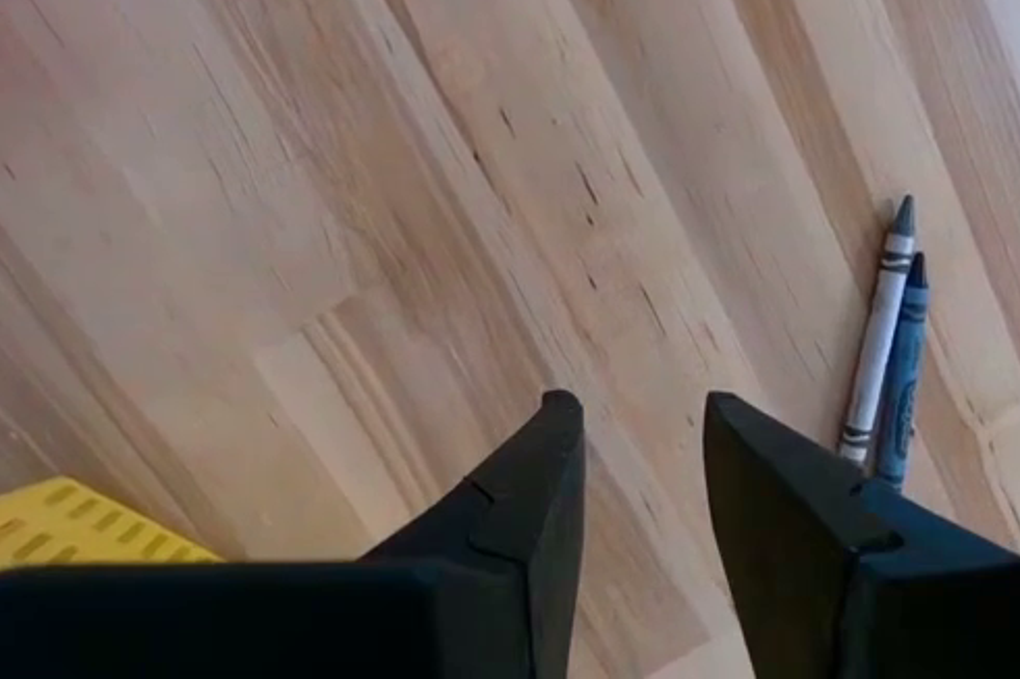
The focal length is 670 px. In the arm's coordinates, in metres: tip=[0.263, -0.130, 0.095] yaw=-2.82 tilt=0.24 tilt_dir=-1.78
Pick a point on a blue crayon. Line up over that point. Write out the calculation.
Blue crayon: at (906, 370)
Going straight down, the gripper lands at: (584, 312)
Offset right in the picture ≈ 0.109 m
Offset up in the picture ≈ -0.021 m
Picture right, in the arm's axes = (cos(yaw), sin(yaw)) = (cos(-2.82), sin(-2.82)) = (-0.949, -0.316)
Picture up, in the arm's axes = (-sin(yaw), cos(yaw)) = (0.316, -0.949)
Move = offset right × picture right + offset up × picture up = 0.109 × (-0.949, -0.316) + (-0.021) × (0.316, -0.949) = (-0.110, -0.015) m
Target = tip + move = (0.263, -0.130) + (-0.110, -0.015) = (0.153, -0.145) m
Length of the move = √((-0.110)² + (-0.015)²) = 0.111 m
Lined up to begin with (within 0.02 m)? 0.111 ≥ 0.02, so no
